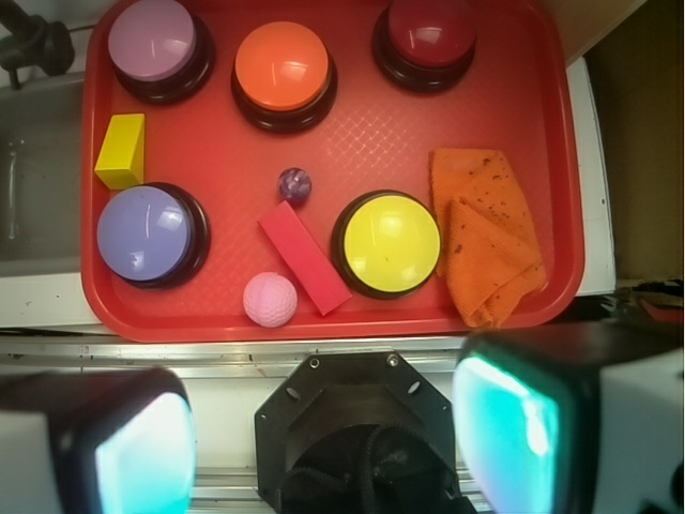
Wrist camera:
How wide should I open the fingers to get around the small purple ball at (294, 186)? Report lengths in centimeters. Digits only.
2.7
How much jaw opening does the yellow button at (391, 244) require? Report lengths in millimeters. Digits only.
82
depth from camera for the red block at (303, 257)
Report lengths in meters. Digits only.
0.275
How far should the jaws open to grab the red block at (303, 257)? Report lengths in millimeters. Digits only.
27
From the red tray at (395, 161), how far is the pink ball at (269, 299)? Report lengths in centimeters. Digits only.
15.2
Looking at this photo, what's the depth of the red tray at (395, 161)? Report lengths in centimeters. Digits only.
29.2
